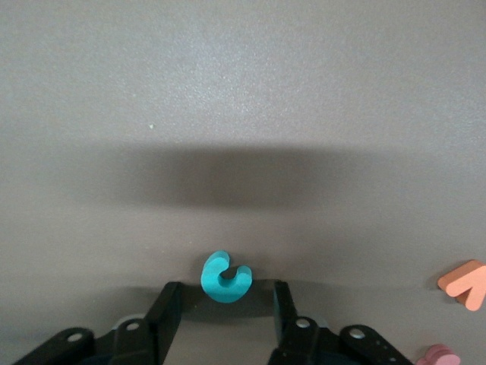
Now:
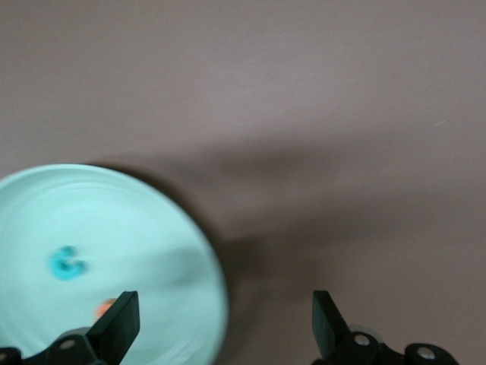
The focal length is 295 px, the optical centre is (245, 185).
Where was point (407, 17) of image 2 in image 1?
out of view
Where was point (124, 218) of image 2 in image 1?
out of view
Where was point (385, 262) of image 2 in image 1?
[48, 302]
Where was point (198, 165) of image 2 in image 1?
out of view
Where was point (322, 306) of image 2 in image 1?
on the gripper
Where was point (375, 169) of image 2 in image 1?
[50, 166]
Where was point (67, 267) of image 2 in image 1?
out of view
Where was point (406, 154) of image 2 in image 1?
[98, 159]
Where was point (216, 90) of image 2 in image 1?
out of view
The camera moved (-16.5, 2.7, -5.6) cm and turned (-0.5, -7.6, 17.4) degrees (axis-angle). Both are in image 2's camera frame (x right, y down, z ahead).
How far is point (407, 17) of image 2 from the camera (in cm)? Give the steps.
Match in image 1: out of view, so can't triangulate
Depth ≈ 18.8 cm
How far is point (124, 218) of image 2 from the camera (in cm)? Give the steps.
Match in image 1: out of view, so can't triangulate
Depth ≈ 21.5 cm
